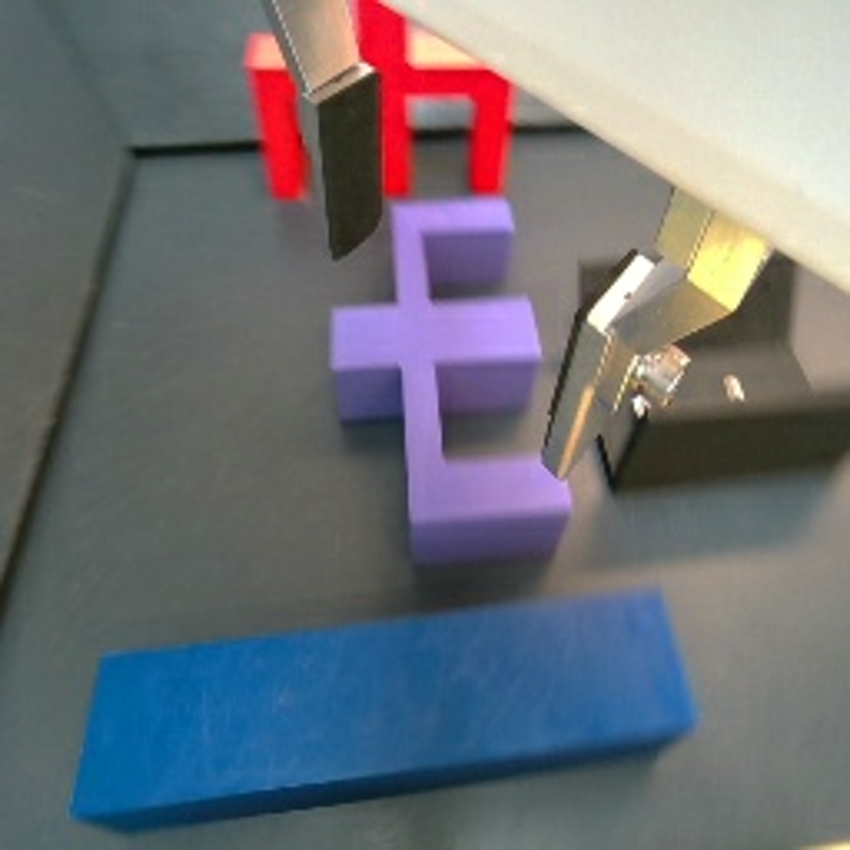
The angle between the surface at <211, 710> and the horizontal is 1 degree.
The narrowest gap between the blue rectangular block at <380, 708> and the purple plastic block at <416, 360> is 1.2 in.
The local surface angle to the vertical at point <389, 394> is 1 degree.
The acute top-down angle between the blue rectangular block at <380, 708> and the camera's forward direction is 82 degrees.
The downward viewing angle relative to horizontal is 54 degrees.
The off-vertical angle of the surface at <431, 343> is 90 degrees.
